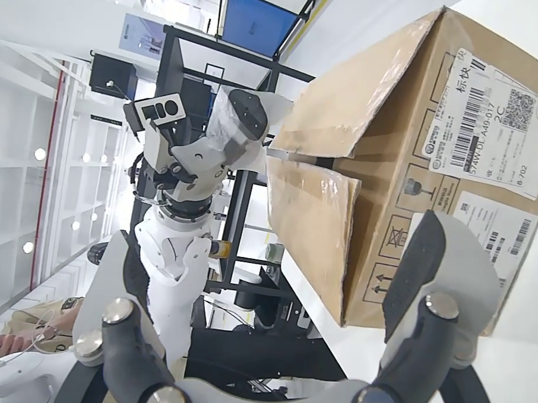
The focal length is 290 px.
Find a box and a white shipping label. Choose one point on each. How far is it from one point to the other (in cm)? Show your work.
Box: at (442, 117), depth ≈ 20.2 cm
White shipping label: at (495, 132), depth ≈ 21.6 cm
Offset across the image ≈ 5.1 cm
Depth offset = 21.6 - 20.2 = 1.4 cm
Straight-line distance = √(offset across the image² + depth offset²) = √(5.1² + 1.4²) = 5.3 cm
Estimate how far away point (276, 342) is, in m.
0.980
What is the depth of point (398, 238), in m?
0.220
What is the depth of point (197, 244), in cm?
41.2
